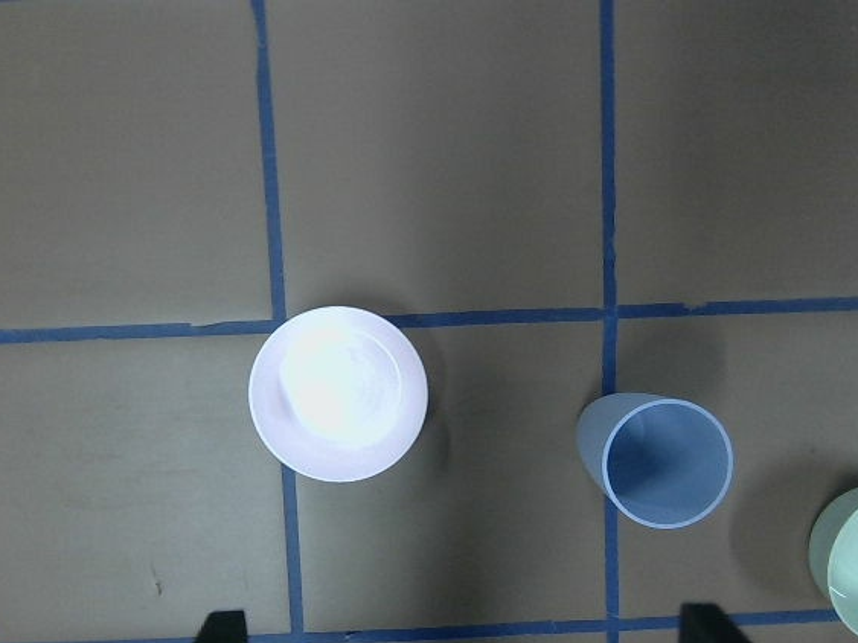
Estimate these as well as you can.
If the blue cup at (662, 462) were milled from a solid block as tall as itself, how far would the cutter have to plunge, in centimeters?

10

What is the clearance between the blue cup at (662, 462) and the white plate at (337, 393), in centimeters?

10

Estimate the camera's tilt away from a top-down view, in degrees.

4

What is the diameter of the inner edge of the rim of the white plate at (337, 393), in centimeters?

11

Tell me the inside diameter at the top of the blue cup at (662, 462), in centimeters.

7

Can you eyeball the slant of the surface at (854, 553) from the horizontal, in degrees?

5

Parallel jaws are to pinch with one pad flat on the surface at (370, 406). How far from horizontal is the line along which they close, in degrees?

82

